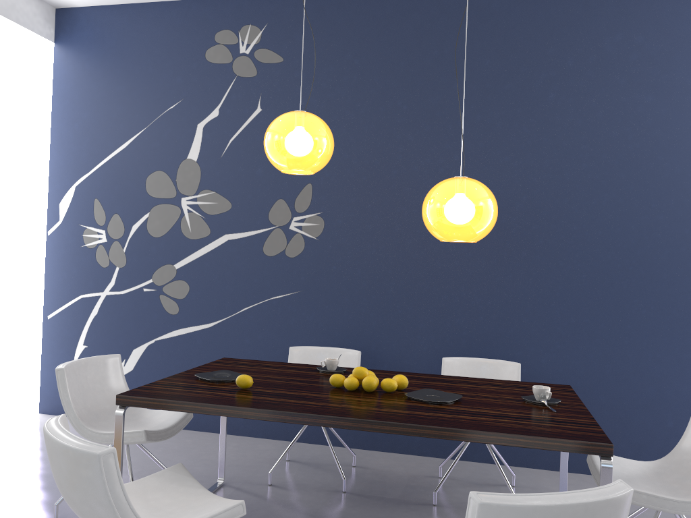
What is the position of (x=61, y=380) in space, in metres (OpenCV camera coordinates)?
(-1.48, 0.64, 3.12)

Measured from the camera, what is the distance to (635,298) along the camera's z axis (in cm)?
409

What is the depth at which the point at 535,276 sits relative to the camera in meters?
4.24

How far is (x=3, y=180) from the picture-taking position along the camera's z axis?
5.07m

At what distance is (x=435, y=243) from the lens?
173 inches

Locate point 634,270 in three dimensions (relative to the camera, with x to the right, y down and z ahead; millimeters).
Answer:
(1980, 76, 4097)

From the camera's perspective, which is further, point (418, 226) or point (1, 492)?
point (418, 226)

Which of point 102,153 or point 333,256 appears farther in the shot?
point 102,153

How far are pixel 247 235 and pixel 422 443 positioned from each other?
208 centimetres

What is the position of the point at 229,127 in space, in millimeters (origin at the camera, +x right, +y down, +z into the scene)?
(-926, -1050, 4788)

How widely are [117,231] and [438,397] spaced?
3.32 meters

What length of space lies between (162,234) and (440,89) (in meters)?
2.49

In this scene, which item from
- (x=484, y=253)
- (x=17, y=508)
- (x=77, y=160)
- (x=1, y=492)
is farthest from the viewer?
(x=77, y=160)

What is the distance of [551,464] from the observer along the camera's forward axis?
4201 mm

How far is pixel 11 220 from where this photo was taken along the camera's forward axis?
517cm

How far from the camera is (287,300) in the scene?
15.3ft

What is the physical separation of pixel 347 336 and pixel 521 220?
154 centimetres

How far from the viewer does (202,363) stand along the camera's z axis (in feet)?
15.8

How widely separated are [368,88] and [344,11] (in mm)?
628

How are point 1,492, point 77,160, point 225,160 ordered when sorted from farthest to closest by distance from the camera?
1. point 77,160
2. point 225,160
3. point 1,492

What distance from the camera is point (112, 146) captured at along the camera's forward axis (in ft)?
16.5

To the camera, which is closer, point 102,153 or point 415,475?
point 415,475

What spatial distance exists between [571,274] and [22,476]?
382 centimetres
